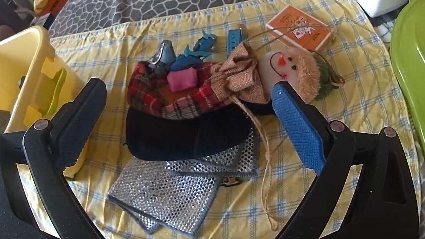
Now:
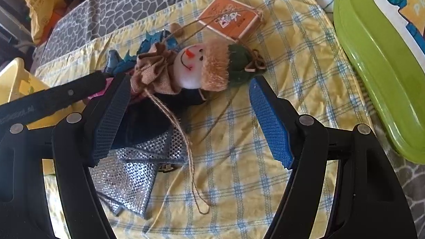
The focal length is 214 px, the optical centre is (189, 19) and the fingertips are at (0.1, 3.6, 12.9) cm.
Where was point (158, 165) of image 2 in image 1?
[221, 179]
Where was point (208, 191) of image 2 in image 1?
[276, 205]
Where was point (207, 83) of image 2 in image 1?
[302, 94]
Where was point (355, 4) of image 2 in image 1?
[419, 38]
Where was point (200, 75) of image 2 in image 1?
[296, 85]
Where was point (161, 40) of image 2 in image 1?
[244, 41]
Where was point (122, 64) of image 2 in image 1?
[182, 58]
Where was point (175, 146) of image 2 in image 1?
[245, 158]
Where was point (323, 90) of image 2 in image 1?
[383, 108]
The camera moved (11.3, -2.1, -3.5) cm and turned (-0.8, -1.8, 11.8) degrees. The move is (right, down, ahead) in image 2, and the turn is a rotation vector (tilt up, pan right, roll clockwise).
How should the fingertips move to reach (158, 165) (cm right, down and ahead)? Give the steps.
In image 1: (221, 179)
Lens distortion: too large to triangulate
Depth by eye ≈ 21.8 cm
Right of the camera ≈ -3.8 cm
Down from the camera ≈ 18.0 cm
Offset = (right, down, depth) - fingertips = (-3.8, 18.0, 21.8) - (0.1, 3.6, 12.9) = (-3.9, 14.4, 8.9) cm
Between the fingers? no
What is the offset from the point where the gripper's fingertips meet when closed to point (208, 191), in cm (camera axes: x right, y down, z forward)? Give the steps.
In image 1: (276, 205)
Lens distortion: too large to triangulate
Depth by eye ≈ 17.9 cm
Right of the camera ≈ 2.1 cm
Down from the camera ≈ 19.0 cm
Offset = (right, down, depth) - fingertips = (2.1, 19.0, 17.9) - (0.1, 3.6, 12.9) = (2.0, 15.4, 5.0) cm
Between the fingers? no
